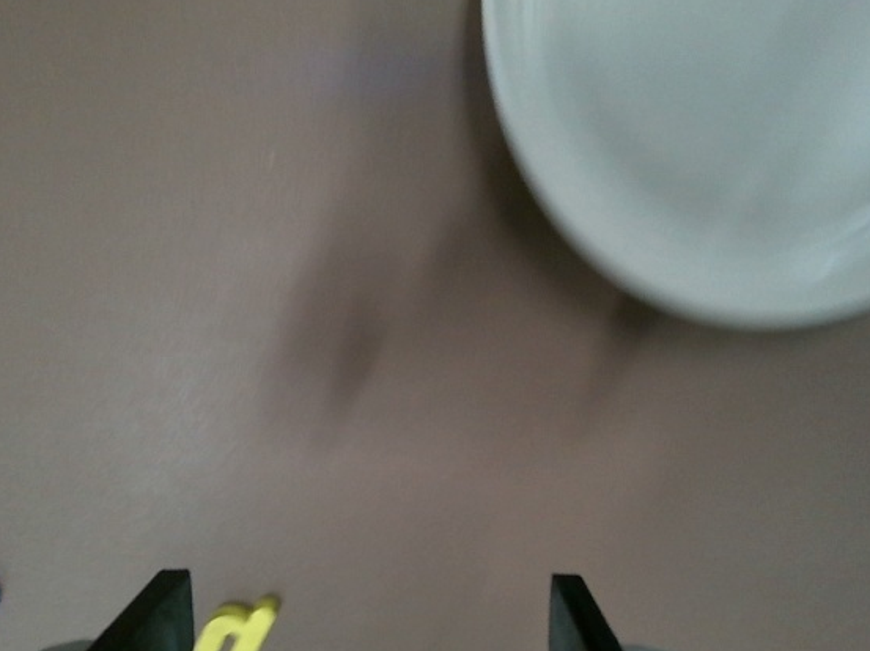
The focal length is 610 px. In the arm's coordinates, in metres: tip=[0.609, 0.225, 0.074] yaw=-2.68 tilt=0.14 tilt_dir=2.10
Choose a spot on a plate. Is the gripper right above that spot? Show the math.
Plate: at (715, 139)
Where the gripper would land: (384, 468)
Error right in the image ≈ 0.112 m
Error up in the image ≈ 0.121 m
Image right, in the arm's axes = (cos(yaw), sin(yaw)) = (cos(-2.68), sin(-2.68)) = (-0.895, -0.445)
Image up, in the arm's axes = (-sin(yaw), cos(yaw)) = (0.445, -0.895)
Move = error right · image right + error up · image up = 0.112 · (-0.895, -0.445) + 0.121 · (0.445, -0.895) = (-0.046, -0.158) m
New position = tip + move = (0.609, 0.225) + (-0.046, -0.158) = (0.563, 0.067) m
Distance to move = √((-0.046)² + (-0.158)²) = 0.165 m
Lined up (within 0.02 m)? 0.165 ≥ 0.02, so no
